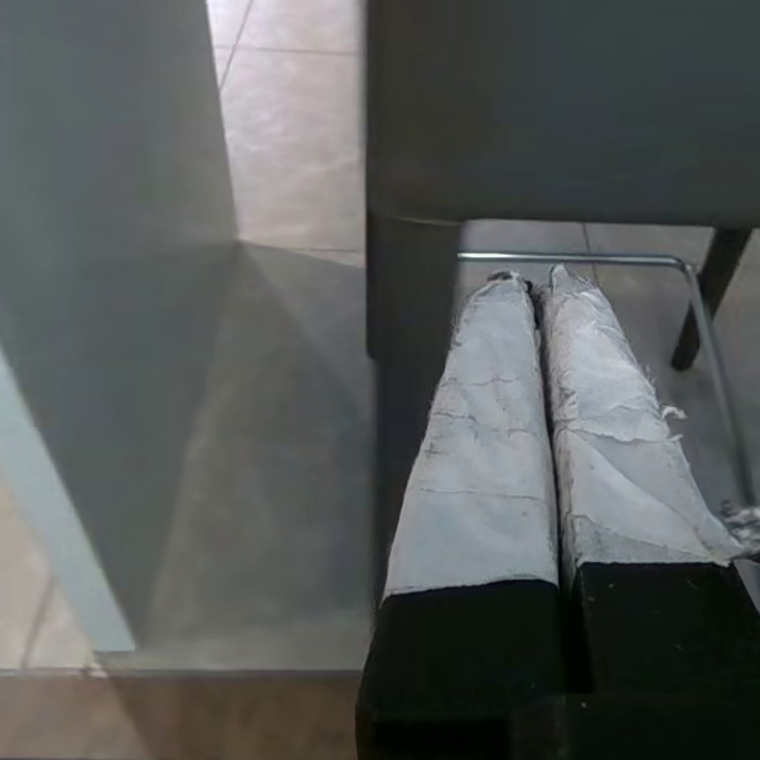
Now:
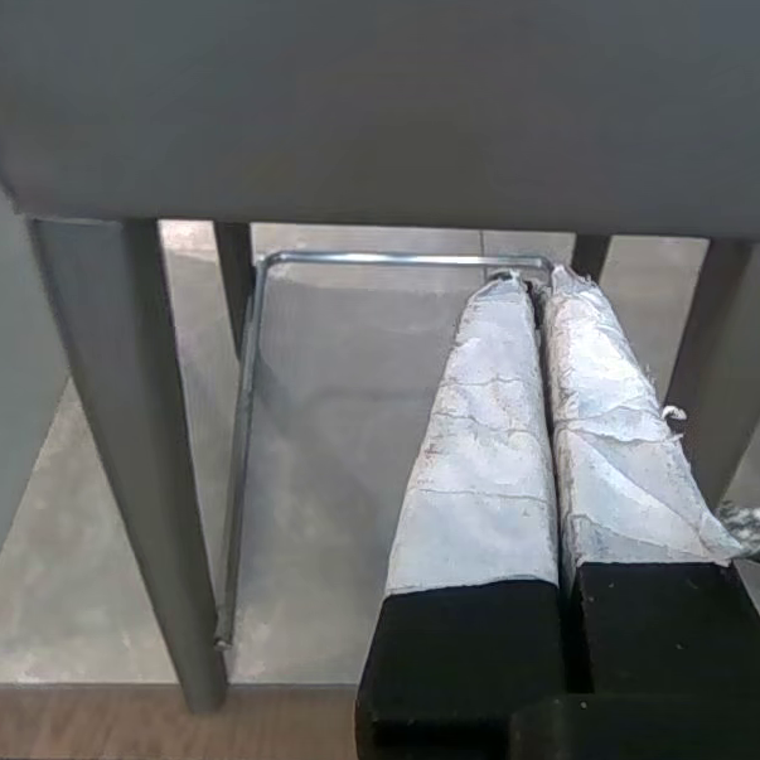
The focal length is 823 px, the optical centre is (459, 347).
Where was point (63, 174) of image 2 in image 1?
[448, 178]
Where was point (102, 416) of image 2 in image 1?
[404, 408]
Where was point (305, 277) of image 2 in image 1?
hidden
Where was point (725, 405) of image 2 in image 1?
out of view
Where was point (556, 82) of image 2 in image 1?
out of view
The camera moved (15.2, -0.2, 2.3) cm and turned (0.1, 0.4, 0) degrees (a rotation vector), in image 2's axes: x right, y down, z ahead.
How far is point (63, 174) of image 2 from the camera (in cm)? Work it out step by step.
Same point in image 1: (448, 178)
Lens distortion: small
Corrected for the turn = (448, 178) rotated by (-0.1, -0.4, 0) degrees = (442, 179)
Shift in x = 442 − 63 = 379 px
Pixels from centre = 442 − 459 = -17 px
Depth = (focal length × move right − pixels from centre × move ahead) / shift = (823 × 15.2 − (-17) × 2.3) / 379 = (12509.6 − (-39.1)) / 379 = 12548.7 / 379 = 33.1 cm
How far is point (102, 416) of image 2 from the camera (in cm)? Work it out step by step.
Same point in image 1: (404, 408)
Lens distortion: small
Corrected for the turn = (404, 408) rotated by (-0.1, -0.4, 0) degrees = (398, 409)
Shift in x = 398 − 102 = 296 px
Pixels from centre = 398 − 459 = -61 px
Depth = (focal length × move right − pixels from centre × move ahead) / shift = (823 × 15.2 − (-61) × 2.3) / 296 = (12509.6 − (-140.3)) / 296 = 12649.9 / 296 = 42.7 cm
